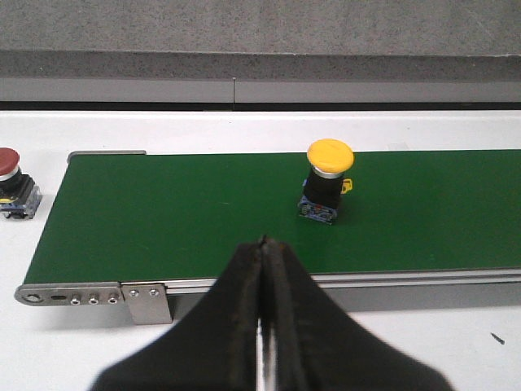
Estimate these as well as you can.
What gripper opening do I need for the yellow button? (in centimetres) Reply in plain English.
Approximately 3.8 cm.

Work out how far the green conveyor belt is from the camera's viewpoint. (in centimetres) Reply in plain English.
It's 36.3 cm away.

